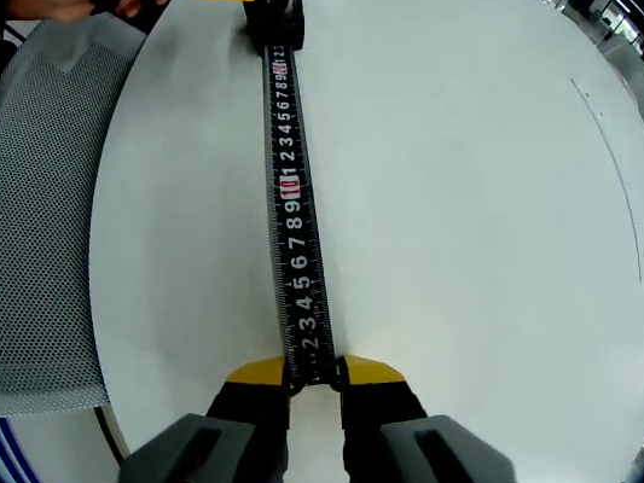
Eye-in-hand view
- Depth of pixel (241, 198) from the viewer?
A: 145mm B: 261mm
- A
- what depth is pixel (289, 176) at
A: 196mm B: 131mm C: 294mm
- B
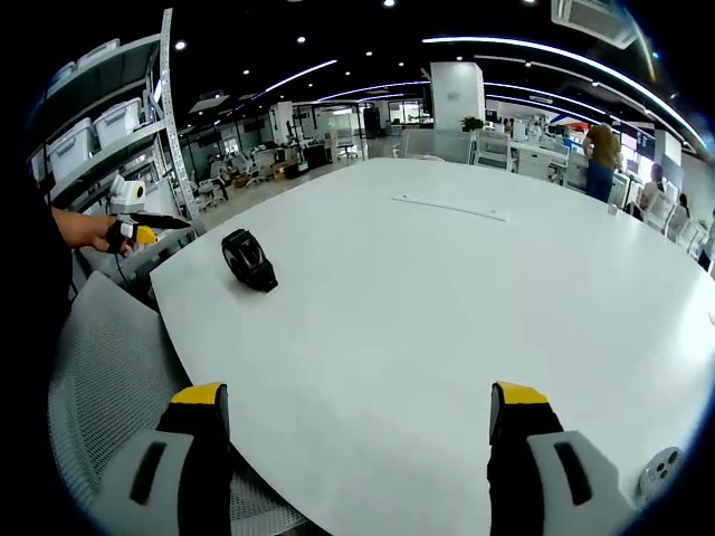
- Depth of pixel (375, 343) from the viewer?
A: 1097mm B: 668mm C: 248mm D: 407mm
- C
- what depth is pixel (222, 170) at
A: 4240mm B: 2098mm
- A
